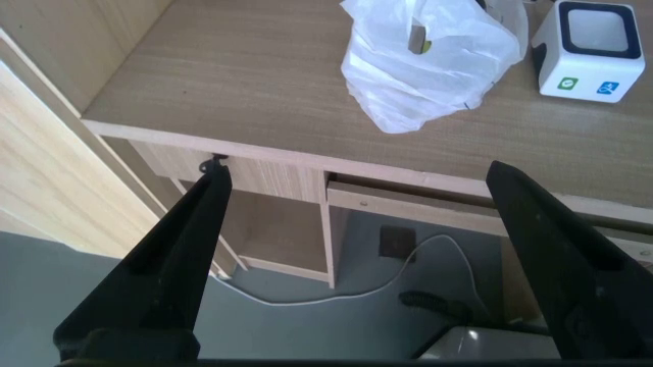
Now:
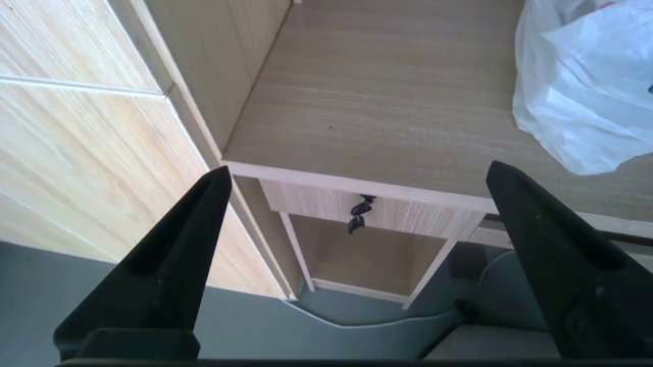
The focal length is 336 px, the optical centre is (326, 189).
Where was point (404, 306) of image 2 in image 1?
[330, 284]
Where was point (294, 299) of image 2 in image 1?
[226, 277]
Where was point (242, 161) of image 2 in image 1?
[98, 120]
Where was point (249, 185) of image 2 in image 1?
[129, 149]
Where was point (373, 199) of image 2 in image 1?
[226, 158]
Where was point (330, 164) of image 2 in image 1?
[173, 123]
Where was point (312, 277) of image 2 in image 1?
[239, 254]
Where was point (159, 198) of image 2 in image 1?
[45, 160]
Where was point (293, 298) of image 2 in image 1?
[225, 276]
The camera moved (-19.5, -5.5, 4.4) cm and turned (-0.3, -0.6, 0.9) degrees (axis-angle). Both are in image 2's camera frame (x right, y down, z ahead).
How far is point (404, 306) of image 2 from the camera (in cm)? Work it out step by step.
Same point in image 1: (330, 284)
Lens distortion: small
Corrected for the turn = (330, 284) rotated by (0.3, 0.6, -0.9) degrees = (335, 282)
Parallax in x = 335 - 404 = -69 px
Pixels from centre = 335 - 326 = 9 px
Depth = (focal length * move right - pixels from centre * move ahead) / parallax = (336 * (-19.5) - 9 * 4.4) / (-69) = (-6552 - 39.6) / (-69) = -6591.6 / (-69) = 95.5 cm
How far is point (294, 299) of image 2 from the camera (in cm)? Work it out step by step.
Same point in image 1: (226, 277)
Lens distortion: small
Corrected for the turn = (226, 277) rotated by (0.3, 0.6, -0.9) degrees = (231, 276)
Parallax in x = 231 - 294 = -63 px
Pixels from centre = 231 - 326 = -95 px
Depth = (focal length * move right - pixels from centre * move ahead) / parallax = (336 * (-19.5) - (-95) * 4.4) / (-63) = (-6552 - (-418)) / (-63) = -6134 / (-63) = 97.4 cm
